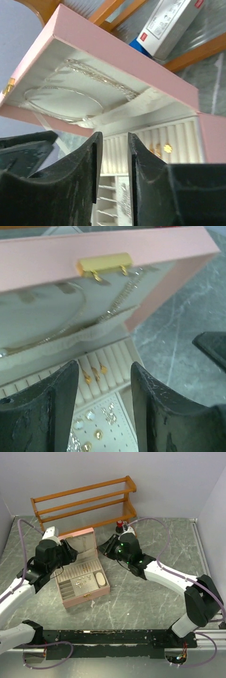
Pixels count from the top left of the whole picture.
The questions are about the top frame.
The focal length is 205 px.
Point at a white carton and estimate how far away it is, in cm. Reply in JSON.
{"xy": [171, 21], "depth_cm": 30.4}
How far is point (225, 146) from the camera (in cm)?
25.4
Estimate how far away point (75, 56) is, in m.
0.183
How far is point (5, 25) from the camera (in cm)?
56.8
